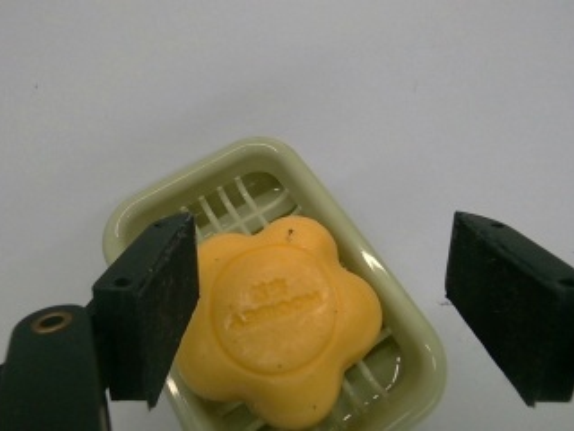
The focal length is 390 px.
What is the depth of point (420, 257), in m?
0.173
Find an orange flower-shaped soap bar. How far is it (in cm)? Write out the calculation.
Pixel: (286, 324)
Endpoints: (244, 400), (316, 223)
Span in the image = √((316 - 244)² + (400 - 223)²) = 191 px
Physical span ≈ 5.8 cm
Distance from the camera = focal length × physical span / span in the image = 390 × 5.8 / 191 = 11.8 cm
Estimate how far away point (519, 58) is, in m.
0.221
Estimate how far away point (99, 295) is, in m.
0.067
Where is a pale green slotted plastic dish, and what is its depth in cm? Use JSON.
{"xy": [252, 184], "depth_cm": 17.1}
